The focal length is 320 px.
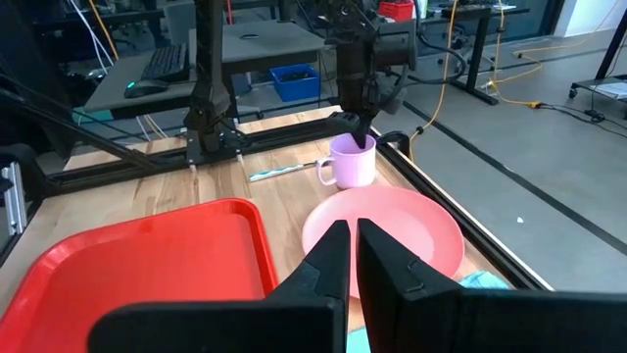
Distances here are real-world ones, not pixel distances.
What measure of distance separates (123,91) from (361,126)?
2.740ft

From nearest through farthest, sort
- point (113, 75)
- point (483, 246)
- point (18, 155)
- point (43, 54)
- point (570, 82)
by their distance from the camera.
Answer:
point (483, 246) < point (18, 155) < point (113, 75) < point (43, 54) < point (570, 82)

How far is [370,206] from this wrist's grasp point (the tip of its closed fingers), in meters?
0.48

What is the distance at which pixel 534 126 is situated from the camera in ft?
8.39

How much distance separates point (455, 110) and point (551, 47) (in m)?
2.59

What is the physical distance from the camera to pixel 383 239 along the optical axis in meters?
0.09

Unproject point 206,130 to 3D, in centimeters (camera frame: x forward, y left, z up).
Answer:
(70.5, 25.2, 10.4)

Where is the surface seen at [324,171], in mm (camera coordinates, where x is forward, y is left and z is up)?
(688, -12, 14)

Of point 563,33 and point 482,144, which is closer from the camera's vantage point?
point 482,144

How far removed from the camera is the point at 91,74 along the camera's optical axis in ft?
10.24

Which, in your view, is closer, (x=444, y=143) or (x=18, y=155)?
(x=18, y=155)

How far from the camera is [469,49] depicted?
12.206 ft

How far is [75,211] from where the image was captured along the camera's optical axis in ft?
2.06

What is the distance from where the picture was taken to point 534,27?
14.519 ft

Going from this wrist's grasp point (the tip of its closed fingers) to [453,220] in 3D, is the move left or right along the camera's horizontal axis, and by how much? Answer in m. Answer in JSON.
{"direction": "right", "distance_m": 0.204}

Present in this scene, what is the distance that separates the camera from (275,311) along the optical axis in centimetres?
3.4

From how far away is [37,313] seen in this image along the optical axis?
0.44 metres

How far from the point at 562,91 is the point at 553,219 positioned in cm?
205.2

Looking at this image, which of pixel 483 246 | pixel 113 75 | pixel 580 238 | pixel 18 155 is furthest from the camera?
pixel 580 238

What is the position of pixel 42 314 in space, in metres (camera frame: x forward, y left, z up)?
(0.437, 0.385, -0.190)

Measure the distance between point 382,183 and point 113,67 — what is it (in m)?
1.22

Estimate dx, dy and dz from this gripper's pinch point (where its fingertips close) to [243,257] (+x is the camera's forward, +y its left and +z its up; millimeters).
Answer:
(389, 130, -106)

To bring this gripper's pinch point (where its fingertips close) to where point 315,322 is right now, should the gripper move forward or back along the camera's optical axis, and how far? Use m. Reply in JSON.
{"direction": "back", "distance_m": 0.074}

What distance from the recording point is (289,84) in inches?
124.44

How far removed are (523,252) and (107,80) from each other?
75.49 inches

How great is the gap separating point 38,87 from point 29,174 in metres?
2.42

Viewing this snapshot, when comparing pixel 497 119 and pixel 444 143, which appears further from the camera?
pixel 497 119
